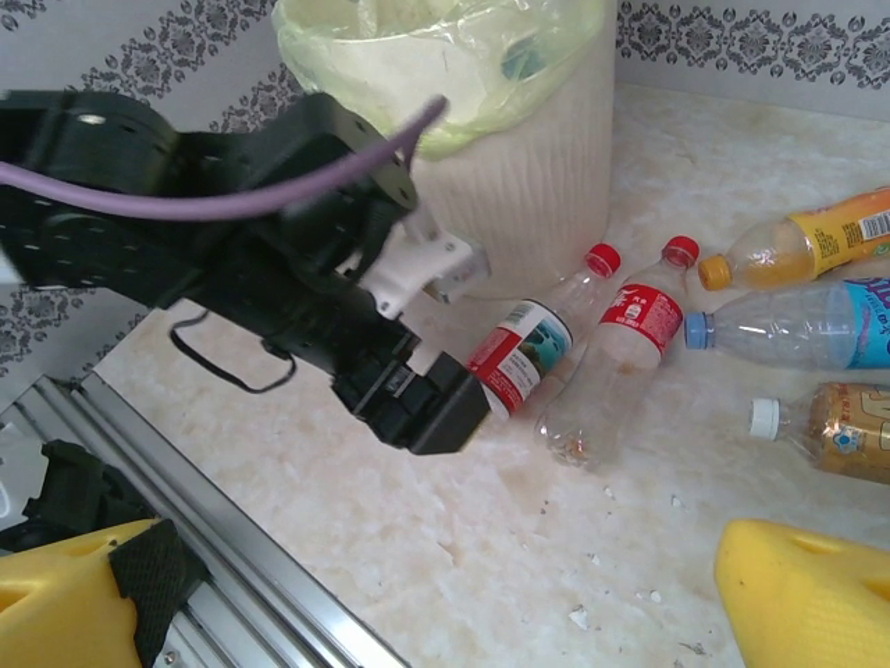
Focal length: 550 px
Question: Relative to the camera, where is the blue-labelled bottle? Axes are x right, y down, z forward; units are centimeters.
Answer: (28.6, -1.0, 41.2)

